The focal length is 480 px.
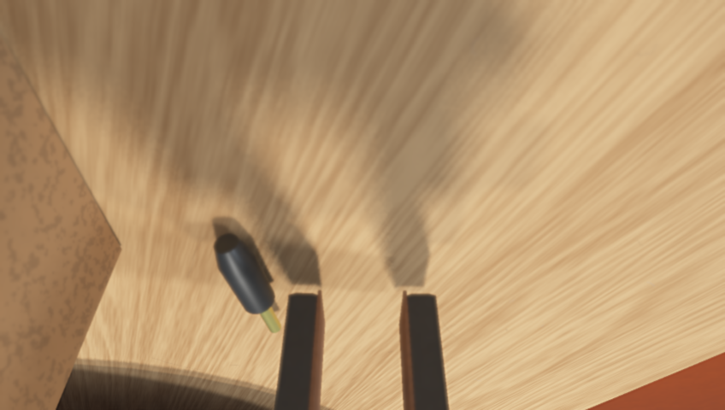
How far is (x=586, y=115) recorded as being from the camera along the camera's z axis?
0.091m

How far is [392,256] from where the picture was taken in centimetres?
12.8

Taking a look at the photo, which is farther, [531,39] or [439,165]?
[439,165]

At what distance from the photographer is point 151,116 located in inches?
3.65

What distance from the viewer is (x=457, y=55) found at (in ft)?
0.268

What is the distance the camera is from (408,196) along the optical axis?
110 mm

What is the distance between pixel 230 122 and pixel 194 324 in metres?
0.091

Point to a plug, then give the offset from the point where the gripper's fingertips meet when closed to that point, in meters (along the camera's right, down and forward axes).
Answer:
[246,278], offset (-0.029, -0.010, -0.011)

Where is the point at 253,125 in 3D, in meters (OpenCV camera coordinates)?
(-0.022, -0.016, 0.094)

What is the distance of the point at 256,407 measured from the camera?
0.222m

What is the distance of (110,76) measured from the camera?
0.282 ft

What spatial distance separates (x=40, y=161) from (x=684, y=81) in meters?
0.119

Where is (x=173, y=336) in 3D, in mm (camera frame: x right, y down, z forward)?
(-66, 46, 166)

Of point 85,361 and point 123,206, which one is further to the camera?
point 85,361

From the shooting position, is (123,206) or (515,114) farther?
(123,206)

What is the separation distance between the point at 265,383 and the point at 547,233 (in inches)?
5.30

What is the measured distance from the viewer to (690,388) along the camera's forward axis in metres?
2.145

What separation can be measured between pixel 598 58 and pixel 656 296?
9.3cm
